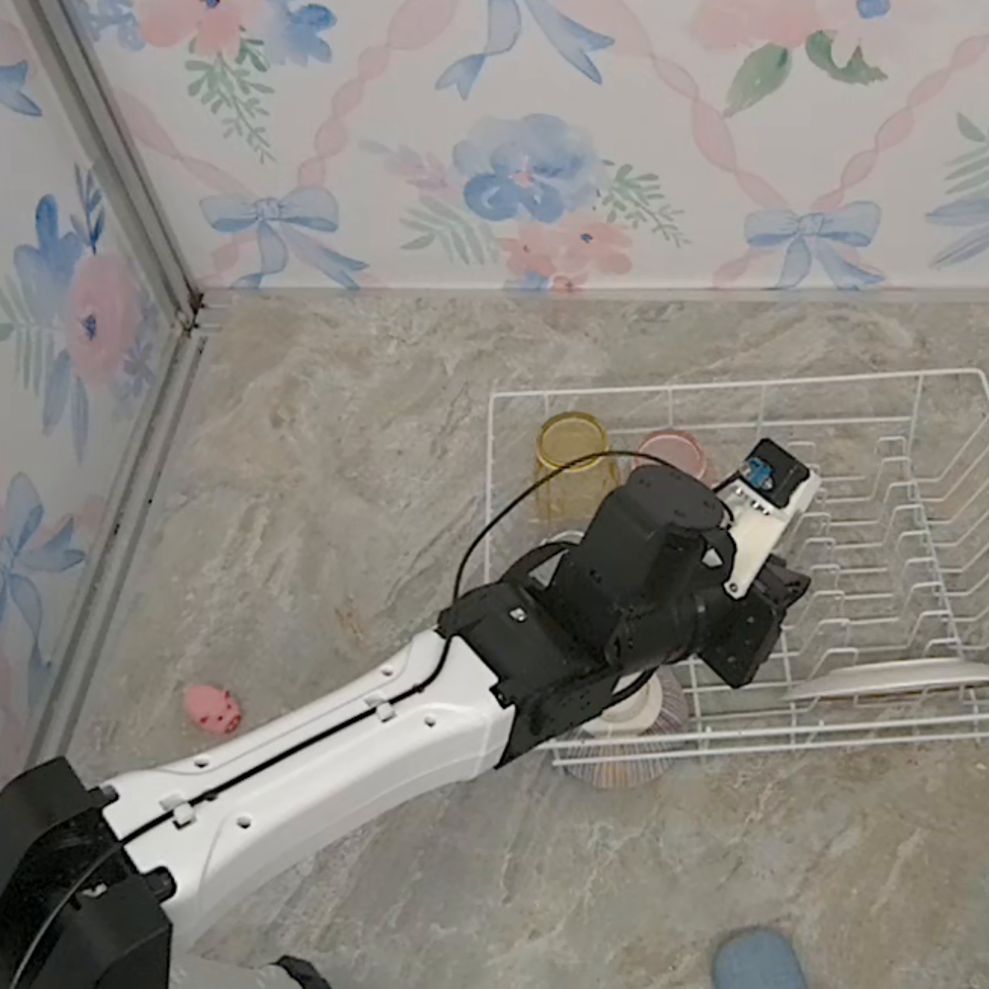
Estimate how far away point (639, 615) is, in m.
0.635
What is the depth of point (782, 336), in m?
1.199
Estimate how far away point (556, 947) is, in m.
0.818
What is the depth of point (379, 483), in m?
1.076
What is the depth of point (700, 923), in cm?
83.1
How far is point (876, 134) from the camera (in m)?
1.113
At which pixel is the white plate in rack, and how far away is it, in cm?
(917, 673), 81.8 cm
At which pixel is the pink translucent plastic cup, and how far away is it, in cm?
(671, 446), 96.8 cm
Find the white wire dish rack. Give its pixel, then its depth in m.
(938, 594), 0.980 m
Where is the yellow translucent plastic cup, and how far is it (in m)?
(570, 438), 0.988 m
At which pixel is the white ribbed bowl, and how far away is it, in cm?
(638, 712), 85.3 cm
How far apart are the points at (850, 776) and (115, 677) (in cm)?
61.7
